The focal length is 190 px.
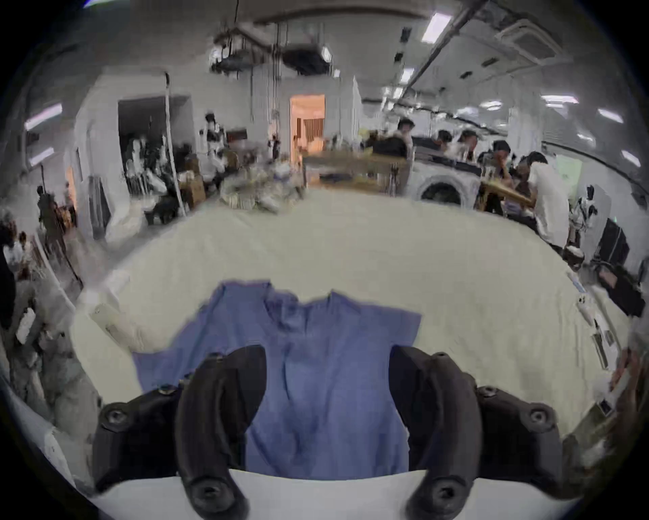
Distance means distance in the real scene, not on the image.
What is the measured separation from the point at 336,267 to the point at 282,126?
6549 millimetres

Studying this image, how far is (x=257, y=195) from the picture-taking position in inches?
27.68

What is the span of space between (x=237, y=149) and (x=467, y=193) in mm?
4368

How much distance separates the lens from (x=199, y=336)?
0.770ft

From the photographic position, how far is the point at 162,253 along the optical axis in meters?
0.423

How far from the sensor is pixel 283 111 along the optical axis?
4873mm

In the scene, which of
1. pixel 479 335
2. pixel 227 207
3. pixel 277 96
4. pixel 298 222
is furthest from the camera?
pixel 277 96

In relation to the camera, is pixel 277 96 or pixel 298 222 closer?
pixel 298 222

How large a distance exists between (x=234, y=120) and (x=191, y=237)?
5659 millimetres

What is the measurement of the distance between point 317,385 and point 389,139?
170.2cm

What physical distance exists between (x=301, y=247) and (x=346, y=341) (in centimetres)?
27.4

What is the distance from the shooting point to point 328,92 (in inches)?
173.65

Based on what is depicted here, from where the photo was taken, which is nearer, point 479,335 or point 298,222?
point 479,335

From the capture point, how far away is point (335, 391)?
0.204m

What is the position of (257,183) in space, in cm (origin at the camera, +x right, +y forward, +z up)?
(-28.8, 75.5, 33.0)

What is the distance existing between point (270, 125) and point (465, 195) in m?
5.763

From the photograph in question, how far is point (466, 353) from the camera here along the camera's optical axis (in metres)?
0.235

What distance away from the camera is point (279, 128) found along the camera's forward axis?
5177 mm

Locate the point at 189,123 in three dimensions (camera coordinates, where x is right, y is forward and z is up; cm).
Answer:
(-313.9, 297.9, 317.3)

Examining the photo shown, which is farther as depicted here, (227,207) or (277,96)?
(277,96)

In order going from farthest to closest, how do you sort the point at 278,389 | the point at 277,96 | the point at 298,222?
the point at 277,96 > the point at 298,222 > the point at 278,389

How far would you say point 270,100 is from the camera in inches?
171.15

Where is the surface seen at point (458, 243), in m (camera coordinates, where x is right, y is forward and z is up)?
(0.442, 0.539, 0.055)
